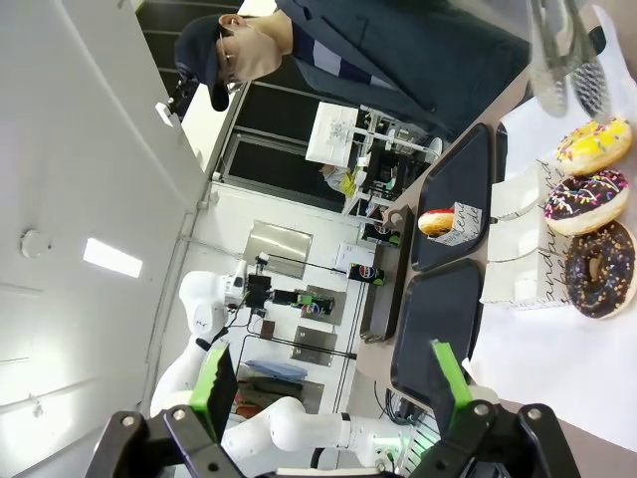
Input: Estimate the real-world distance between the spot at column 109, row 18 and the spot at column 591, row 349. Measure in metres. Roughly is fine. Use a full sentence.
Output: The distance from the spot at column 109, row 18 to the spot at column 591, row 349 is 2.2 metres.
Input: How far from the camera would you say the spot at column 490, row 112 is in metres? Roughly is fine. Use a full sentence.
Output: The distance from the camera to the spot at column 490, row 112 is 0.6 metres.
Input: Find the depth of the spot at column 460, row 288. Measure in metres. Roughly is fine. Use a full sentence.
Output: The spot at column 460, row 288 appears at a camera distance of 0.6 metres.
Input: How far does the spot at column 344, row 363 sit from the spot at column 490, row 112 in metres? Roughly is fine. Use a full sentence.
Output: Measured point to point, the spot at column 490, row 112 and the spot at column 344, row 363 are 3.6 metres apart.
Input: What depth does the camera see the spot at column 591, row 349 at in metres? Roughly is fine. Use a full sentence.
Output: The camera is separated from the spot at column 591, row 349 by 0.3 metres.
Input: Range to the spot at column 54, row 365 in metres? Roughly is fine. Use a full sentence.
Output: The camera sees the spot at column 54, row 365 at a depth of 1.7 metres.
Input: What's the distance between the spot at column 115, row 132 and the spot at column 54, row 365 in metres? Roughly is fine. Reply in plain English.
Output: Straight-line distance, the spot at column 115, row 132 to the spot at column 54, row 365: 1.5 metres.
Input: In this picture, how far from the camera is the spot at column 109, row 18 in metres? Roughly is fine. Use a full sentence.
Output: Along the camera's viewing axis, the spot at column 109, row 18 is 1.4 metres out.
